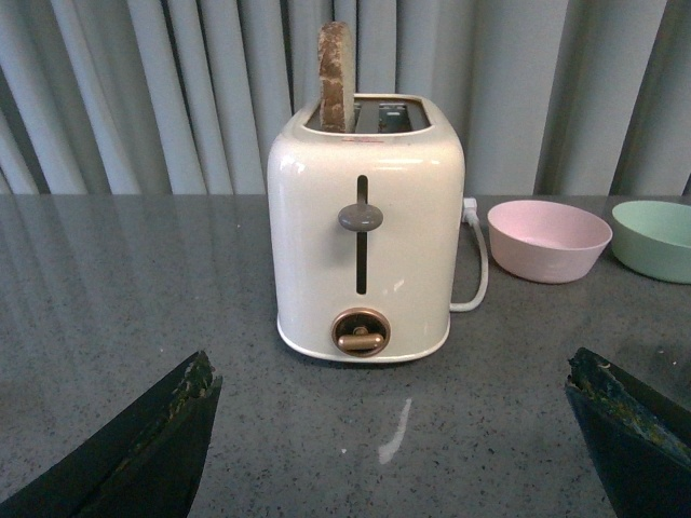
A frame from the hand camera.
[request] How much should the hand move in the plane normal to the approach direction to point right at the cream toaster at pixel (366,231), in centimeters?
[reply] 0.3 right / 3.1 down
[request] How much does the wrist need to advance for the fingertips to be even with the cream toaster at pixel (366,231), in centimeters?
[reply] 13.2
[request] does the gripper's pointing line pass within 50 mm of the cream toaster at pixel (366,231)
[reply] yep
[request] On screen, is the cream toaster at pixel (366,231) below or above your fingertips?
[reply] above
